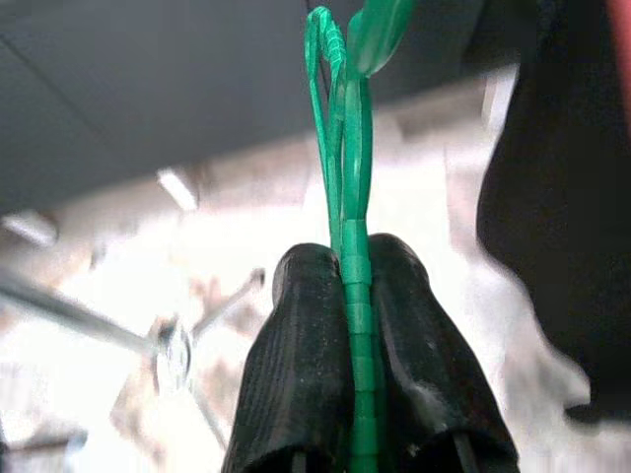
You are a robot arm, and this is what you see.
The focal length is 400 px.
Q: What's the z-distance of the surface at (360, 428) from the camera? Report lengths in meters. Answer in JSON.
A: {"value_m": 0.065}
Q: What depth would a depth sensor at the camera report for the surface at (204, 189)? Report lengths in meters. Answer in JSON.
A: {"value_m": 0.985}
Q: For this image, is the surface at (398, 127) less than 0.5 meters away from the camera? Answer in JSON.
A: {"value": false}
Q: Work out how far the surface at (266, 212) is from the camera's viewpoint. Report lengths in meters. Answer in JSON.
A: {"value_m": 0.916}
Q: The surface at (398, 127) from the surface at (266, 212), distance? Report lengths in meters. Answer in JSON.
A: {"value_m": 0.373}
Q: Quick one: depth of the surface at (484, 277)? Report lengths in meters. Answer in JSON.
A: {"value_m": 0.751}
